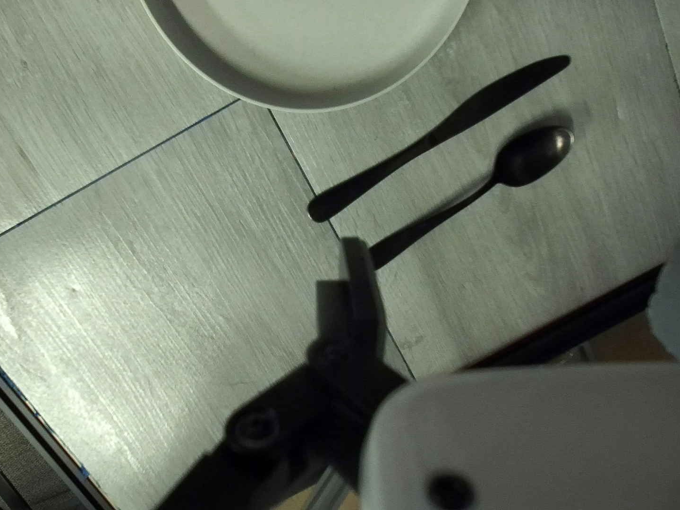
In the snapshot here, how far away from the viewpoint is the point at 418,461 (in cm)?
7.2

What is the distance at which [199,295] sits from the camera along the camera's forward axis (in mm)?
426

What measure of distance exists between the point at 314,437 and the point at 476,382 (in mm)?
38

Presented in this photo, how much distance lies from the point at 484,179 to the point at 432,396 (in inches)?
14.99

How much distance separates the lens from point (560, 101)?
1.399ft

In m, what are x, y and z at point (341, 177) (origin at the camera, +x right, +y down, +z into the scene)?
(0.000, -0.063, 0.416)

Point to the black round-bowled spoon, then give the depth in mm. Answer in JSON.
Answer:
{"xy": [534, 155], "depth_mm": 414}

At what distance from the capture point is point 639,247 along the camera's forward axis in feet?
1.565

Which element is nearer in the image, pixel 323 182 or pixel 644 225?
pixel 323 182

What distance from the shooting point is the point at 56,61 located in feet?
1.174

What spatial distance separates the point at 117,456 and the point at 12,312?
162 mm

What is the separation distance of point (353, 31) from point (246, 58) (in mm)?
83

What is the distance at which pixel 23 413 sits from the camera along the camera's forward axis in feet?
1.419

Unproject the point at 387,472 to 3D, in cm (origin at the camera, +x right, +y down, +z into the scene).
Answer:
(0.7, 3.0, 7.2)

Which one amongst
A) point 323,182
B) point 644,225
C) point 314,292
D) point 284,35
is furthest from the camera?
point 644,225

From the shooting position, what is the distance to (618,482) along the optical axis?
6.9 cm

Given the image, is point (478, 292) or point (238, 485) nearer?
point (238, 485)

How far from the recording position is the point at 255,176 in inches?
15.93
